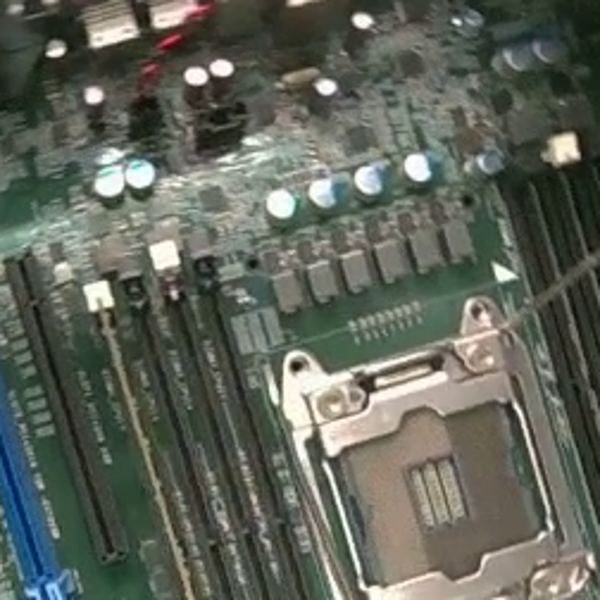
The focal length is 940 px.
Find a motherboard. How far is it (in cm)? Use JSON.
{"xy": [255, 367], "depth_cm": 27.3}
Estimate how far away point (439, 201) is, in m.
0.28
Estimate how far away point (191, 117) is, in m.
0.27
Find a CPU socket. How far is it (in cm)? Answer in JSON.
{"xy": [425, 446], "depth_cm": 27.3}
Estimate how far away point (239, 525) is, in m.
0.27
